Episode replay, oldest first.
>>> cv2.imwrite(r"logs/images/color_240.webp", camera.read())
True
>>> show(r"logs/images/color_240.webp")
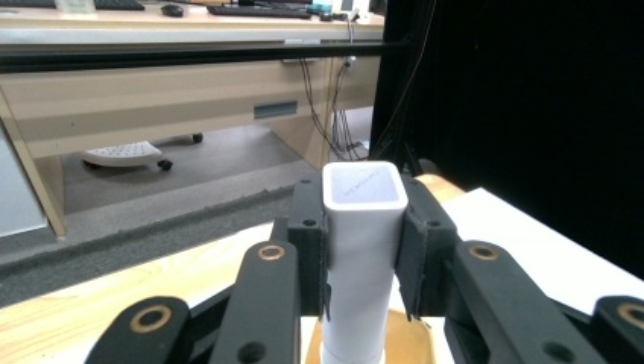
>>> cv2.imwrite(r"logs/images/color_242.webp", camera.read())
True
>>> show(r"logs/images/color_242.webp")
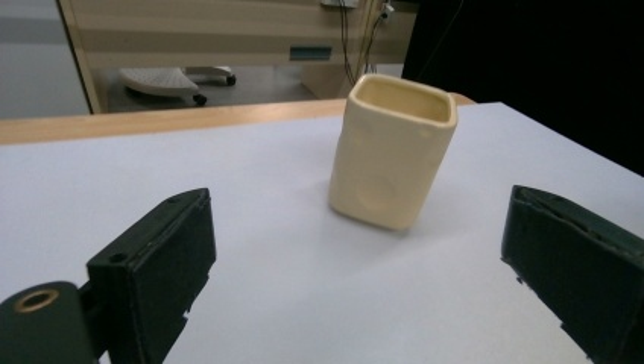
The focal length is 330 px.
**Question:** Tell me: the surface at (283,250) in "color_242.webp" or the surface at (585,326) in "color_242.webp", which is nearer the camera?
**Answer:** surface at (585,326) in "color_242.webp"

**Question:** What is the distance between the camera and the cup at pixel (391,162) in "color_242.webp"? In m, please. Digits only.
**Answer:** 0.25

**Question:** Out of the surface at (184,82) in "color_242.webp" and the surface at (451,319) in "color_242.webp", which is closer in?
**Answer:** surface at (451,319) in "color_242.webp"

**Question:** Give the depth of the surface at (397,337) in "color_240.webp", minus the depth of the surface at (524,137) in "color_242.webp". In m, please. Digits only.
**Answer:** -0.29

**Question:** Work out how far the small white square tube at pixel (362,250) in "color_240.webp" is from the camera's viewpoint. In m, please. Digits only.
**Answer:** 0.09

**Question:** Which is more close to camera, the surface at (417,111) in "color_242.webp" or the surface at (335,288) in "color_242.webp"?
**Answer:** surface at (335,288) in "color_242.webp"

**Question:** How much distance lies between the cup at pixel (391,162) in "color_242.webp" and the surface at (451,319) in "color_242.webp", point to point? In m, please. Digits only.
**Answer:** 0.12

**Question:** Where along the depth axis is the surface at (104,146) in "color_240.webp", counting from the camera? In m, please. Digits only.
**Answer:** 1.19

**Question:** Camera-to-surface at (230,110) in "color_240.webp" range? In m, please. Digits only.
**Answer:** 1.38

